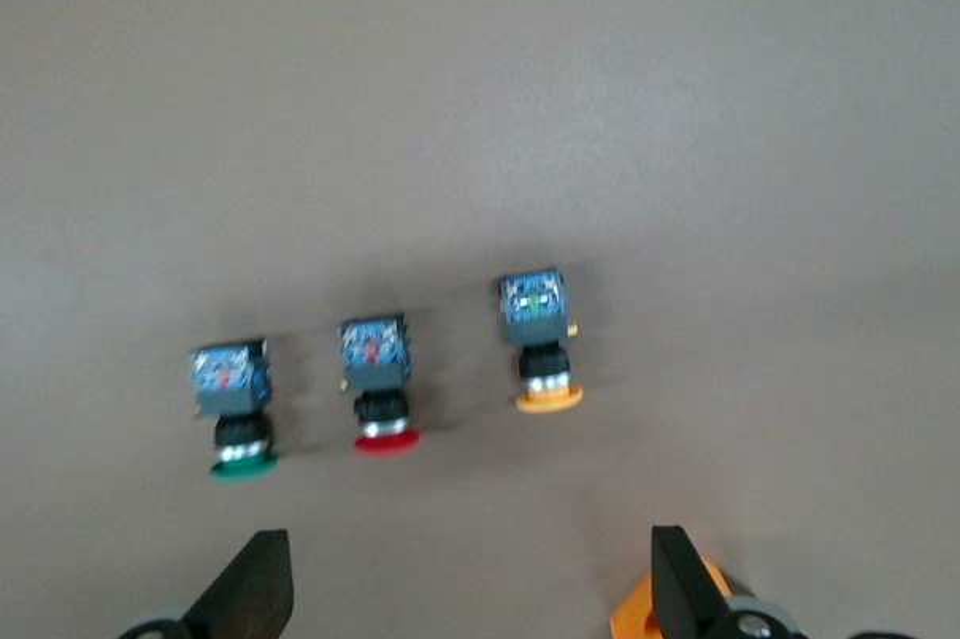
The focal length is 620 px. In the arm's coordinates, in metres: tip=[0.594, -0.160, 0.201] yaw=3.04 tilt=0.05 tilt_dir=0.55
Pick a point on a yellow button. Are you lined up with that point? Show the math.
Yellow button: at (540, 348)
Where the gripper would land: (504, 361)
Offset right in the image ≈ 0.022 m
Offset up in the image ≈ 0.012 m
Image right, in the arm's axes = (cos(yaw), sin(yaw)) = (cos(3.04), sin(3.04)) = (-0.995, 0.101)
Image up, in the arm's axes = (-sin(yaw), cos(yaw)) = (-0.101, -0.995)
Move = offset right × image right + offset up × image up = 0.022 × (-0.995, 0.101) + 0.012 × (-0.101, -0.995) = (-0.023, -0.010) m
New position = tip + move = (0.594, -0.160) + (-0.023, -0.010) = (0.571, -0.170) m
Distance to move = √((-0.023)² + (-0.010)²) = 0.025 m
Lined up (within 0.02 m)? 0.025 ≥ 0.02, so no
